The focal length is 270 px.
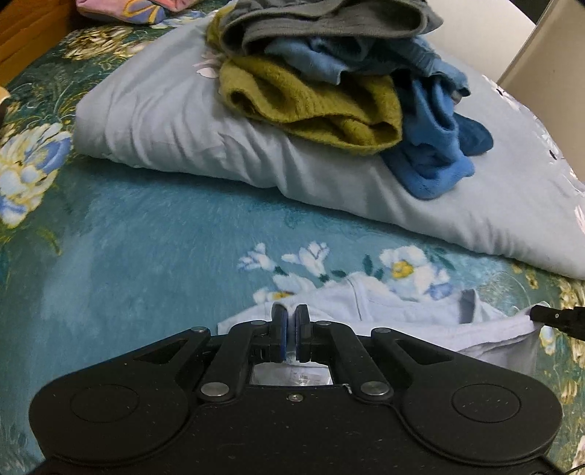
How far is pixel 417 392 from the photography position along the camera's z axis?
55 millimetres

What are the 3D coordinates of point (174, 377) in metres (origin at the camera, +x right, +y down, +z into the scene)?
(-0.033, 0.036, 0.061)

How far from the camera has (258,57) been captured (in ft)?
0.797

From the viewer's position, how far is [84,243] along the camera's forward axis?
0.699 ft

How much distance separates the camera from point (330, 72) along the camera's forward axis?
0.214m

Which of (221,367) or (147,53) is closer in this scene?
(221,367)

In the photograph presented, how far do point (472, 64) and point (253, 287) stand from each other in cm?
178.4

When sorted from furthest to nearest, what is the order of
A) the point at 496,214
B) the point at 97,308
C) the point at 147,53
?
the point at 496,214 > the point at 147,53 > the point at 97,308

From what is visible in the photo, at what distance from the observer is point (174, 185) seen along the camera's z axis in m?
0.267

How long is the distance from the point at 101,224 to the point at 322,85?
26.5 centimetres

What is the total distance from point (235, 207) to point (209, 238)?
0.145 feet

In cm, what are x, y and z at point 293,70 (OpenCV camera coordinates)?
(-0.3, -17.1, 23.1)

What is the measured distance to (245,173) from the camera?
255mm

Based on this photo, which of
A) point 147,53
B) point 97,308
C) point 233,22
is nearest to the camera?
point 97,308

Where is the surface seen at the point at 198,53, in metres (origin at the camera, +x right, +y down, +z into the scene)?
(-0.140, -0.271, 0.301)

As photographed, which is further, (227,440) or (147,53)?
(147,53)

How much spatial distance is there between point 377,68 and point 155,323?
0.326m

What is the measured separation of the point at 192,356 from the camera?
7.6cm

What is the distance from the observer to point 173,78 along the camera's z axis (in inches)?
9.85

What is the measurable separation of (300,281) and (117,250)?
7.13 inches

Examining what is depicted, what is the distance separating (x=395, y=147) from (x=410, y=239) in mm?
111

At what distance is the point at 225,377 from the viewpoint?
0.064m

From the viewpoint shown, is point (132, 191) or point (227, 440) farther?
point (132, 191)
